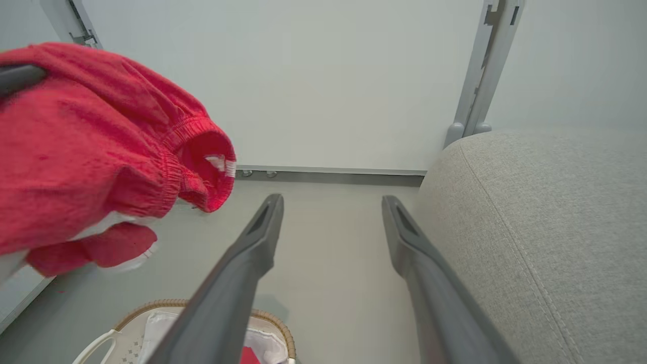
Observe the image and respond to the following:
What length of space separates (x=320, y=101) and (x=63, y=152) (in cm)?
58.9

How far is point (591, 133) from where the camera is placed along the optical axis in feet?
1.154

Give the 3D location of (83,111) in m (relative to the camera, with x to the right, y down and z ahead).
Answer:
(-0.145, -0.042, 0.145)

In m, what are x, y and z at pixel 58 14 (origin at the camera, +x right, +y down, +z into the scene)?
(-0.594, -0.375, 0.517)

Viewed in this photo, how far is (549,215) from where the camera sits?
0.247m

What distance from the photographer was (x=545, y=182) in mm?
280

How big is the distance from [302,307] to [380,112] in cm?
51.4

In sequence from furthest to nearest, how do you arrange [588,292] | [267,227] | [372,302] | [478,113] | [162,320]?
1. [478,113]
2. [372,302]
3. [162,320]
4. [588,292]
5. [267,227]

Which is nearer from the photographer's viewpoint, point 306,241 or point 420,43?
point 420,43

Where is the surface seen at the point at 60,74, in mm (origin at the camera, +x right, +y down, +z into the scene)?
(-162, -66, 145)

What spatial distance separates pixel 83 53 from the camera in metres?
0.152

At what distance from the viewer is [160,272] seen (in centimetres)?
62.8

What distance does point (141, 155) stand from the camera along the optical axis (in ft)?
0.552

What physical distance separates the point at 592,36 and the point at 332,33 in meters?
0.565

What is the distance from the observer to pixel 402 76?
60.5cm

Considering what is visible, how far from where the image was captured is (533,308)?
20.3 cm

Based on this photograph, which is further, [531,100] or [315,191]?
[315,191]

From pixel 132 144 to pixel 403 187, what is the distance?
0.761m

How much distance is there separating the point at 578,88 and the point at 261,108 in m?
0.796

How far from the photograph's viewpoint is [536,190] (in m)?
0.276

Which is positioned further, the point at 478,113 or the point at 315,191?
the point at 315,191

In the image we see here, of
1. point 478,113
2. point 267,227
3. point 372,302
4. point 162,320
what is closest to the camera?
point 267,227

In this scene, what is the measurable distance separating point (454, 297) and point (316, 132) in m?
0.690
